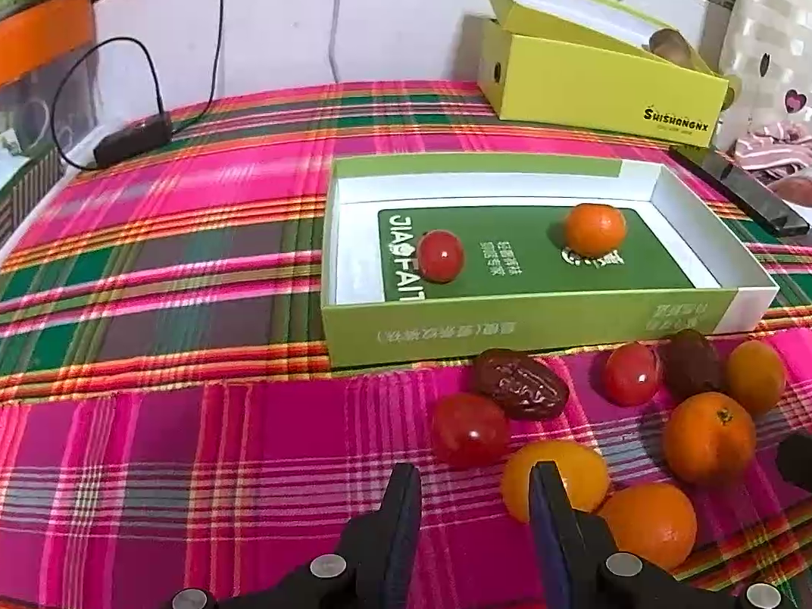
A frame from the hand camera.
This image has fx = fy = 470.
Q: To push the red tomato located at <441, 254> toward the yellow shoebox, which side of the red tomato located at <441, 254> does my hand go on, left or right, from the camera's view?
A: left
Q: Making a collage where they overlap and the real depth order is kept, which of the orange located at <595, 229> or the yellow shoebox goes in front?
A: the orange
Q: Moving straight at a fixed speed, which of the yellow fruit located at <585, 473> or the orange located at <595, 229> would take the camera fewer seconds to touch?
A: the yellow fruit
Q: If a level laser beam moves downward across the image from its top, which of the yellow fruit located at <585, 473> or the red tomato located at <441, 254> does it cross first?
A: the red tomato
